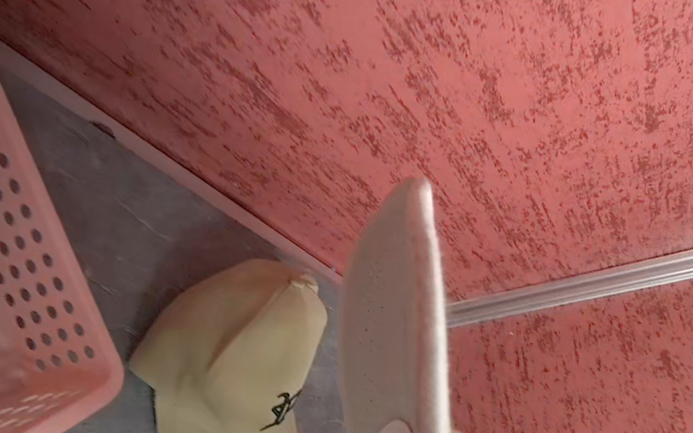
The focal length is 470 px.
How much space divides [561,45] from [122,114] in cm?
40.9

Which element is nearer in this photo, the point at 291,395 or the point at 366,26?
the point at 366,26

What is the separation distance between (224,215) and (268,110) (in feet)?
0.444

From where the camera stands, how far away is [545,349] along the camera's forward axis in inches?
29.82

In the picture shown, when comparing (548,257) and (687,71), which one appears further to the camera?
(548,257)

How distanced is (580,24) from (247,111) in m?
0.311

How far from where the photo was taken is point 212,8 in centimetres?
40.8

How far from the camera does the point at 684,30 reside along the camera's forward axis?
36.2cm

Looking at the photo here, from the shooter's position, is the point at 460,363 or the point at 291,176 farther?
the point at 460,363

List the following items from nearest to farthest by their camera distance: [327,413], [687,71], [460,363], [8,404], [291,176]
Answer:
[8,404] → [687,71] → [291,176] → [327,413] → [460,363]

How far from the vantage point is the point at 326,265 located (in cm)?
76.0

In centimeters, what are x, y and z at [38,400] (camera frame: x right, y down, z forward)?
(-19.2, 11.2, 33.6)

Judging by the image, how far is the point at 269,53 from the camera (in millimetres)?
436

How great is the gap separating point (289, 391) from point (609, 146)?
16.27 inches

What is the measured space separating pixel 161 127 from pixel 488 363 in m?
0.609

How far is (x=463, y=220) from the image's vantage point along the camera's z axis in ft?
2.067

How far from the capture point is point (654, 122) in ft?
1.470

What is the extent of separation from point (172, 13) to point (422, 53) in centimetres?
19.5

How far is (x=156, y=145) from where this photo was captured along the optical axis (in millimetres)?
547

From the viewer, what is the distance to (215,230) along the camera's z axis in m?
0.553

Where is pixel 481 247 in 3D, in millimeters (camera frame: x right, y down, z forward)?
(205, 43, 687)

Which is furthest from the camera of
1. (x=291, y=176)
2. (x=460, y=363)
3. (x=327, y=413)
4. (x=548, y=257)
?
(x=460, y=363)

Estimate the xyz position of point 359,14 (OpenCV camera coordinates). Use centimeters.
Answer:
(1.5, -14.6, 39.4)
